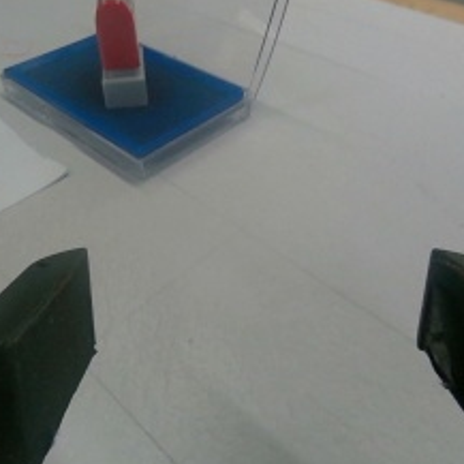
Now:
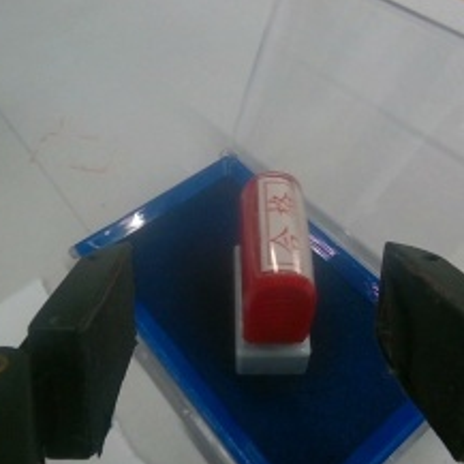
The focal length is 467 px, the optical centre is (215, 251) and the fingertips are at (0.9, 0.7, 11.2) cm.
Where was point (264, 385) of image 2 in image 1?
[123, 113]
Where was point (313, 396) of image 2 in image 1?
[152, 112]
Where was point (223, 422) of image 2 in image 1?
[98, 124]
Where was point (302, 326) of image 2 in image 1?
[133, 47]
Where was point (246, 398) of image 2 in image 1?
[112, 118]
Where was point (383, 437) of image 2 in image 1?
[191, 121]
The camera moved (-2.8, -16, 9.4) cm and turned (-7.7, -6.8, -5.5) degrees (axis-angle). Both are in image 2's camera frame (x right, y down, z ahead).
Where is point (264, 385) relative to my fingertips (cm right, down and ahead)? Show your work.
Match in image 1: (123, 113)
Lens distortion: small
Corrected for the turn = (123, 113) rotated by (7.7, 6.8, 5.5) degrees = (193, 38)
Shift in y = 38 - 385 = -347 px
Pixels from centre = 38 - 251 = -213 px
Depth = (focal length * move down - pixels from centre * move ahead) / shift = (467 * (-16) - (-213) * 9.4) / (-347) = (-7472 - (-2002.2)) / (-347) = -5469.8 / (-347) = 15.8 cm
Right of the camera = (x - centre x) * depth / focal length = (264 - 215) * 15.8 / 467 = 1.7 cm
Down from the camera = (y - centre y) * depth / focal length = (385 - 251) * 15.8 / 467 = 4.5 cm
From the fingertips = (right, down, depth) - fingertips = (1.7, 4.5, 15.8) - (0.9, 0.7, 11.2) = (0.8, 3.8, 4.6) cm
If I closed now, would that point be between the fingertips? no
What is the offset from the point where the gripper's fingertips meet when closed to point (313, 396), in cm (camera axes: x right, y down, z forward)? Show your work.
Match in image 1: (152, 112)
Lens distortion: small
Corrected for the turn = (152, 112) rotated by (7.7, 6.8, 5.5) degrees = (223, 39)
Shift in y = 39 - 396 = -357 px
Pixels from centre = 39 - 251 = -212 px
Depth = (focal length * move down - pixels from centre * move ahead) / shift = (467 * (-16) - (-212) * 9.4) / (-357) = (-7472 - (-1992.8)) / (-357) = -5479.2 / (-357) = 15.3 cm
Right of the camera = (x - centre x) * depth / focal length = (313 - 215) * 15.3 / 467 = 3.2 cm
Down from the camera = (y - centre y) * depth / focal length = (396 - 251) * 15.3 / 467 = 4.8 cm
From the fingertips = (right, down, depth) - fingertips = (3.2, 4.8, 15.3) - (0.9, 0.7, 11.2) = (2.3, 4.1, 4.1) cm
If I closed now, would that point be between the fingertips? no
